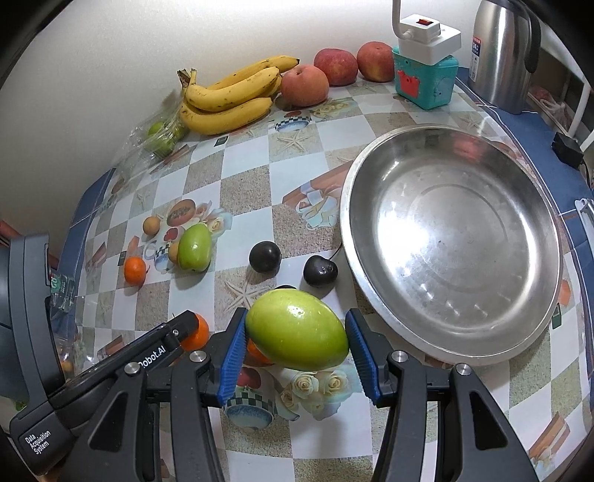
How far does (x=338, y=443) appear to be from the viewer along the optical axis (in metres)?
0.13

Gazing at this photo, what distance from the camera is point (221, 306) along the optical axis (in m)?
0.21

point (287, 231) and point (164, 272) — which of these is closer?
point (287, 231)

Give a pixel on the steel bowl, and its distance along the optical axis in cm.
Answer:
(446, 241), 17.3 cm

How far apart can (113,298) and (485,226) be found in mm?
482

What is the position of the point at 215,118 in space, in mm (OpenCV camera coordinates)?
(-126, -215, 296)

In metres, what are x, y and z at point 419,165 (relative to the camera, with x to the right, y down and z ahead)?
(0.131, -0.095, 0.203)

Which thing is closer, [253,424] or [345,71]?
[253,424]

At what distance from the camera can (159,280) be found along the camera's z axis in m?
0.24

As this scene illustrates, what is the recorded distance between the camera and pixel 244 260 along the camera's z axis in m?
0.22

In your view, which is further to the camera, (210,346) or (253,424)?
(253,424)

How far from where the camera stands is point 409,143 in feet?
0.64

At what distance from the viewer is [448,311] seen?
0.15 m

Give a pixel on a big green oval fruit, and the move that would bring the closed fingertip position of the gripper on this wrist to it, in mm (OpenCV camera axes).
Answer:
(297,336), offset (0, -2, -35)

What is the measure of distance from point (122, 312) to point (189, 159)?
0.25m

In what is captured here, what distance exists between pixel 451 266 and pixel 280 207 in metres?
0.17

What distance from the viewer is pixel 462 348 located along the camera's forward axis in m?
0.12

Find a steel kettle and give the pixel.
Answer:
[505,52]

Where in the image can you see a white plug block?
(437, 47)

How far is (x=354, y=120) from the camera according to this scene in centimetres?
25.4

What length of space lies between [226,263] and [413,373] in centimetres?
19.9
